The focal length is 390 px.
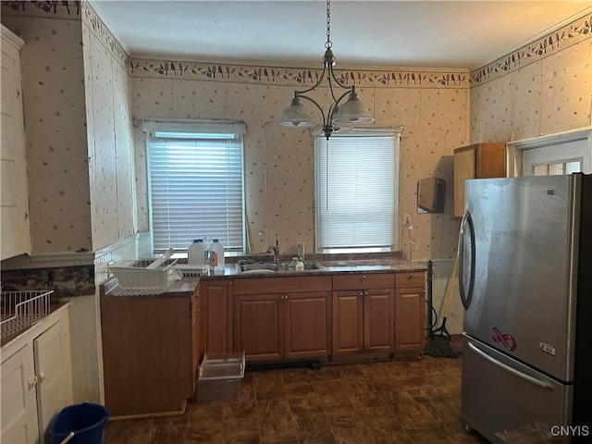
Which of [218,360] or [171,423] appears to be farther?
[218,360]

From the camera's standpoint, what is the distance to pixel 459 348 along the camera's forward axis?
147 inches

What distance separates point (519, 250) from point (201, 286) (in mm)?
2292

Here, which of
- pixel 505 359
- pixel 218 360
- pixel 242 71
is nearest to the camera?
pixel 505 359

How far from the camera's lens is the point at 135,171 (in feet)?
11.7

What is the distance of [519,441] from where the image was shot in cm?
202

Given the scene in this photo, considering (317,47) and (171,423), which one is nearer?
(171,423)

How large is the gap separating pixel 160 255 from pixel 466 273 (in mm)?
2654

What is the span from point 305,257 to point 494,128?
86.4 inches

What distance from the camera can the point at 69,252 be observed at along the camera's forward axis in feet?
7.75

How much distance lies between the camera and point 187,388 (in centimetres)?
268

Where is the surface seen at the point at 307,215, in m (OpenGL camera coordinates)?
(0.12, 0.07, -3.86)

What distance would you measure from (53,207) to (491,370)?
9.11ft

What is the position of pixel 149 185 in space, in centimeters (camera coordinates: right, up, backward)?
(-137, 34, -361)

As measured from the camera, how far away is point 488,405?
7.38 ft

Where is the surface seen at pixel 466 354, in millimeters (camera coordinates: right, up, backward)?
(1088, -847, -2457)

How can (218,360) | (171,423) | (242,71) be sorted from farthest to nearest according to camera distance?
(242,71), (218,360), (171,423)

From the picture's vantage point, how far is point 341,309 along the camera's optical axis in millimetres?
3393

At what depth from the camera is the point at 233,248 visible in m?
3.77

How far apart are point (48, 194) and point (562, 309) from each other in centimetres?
286

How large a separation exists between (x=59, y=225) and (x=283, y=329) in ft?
6.17

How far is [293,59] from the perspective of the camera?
11.8ft

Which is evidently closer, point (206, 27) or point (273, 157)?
point (206, 27)
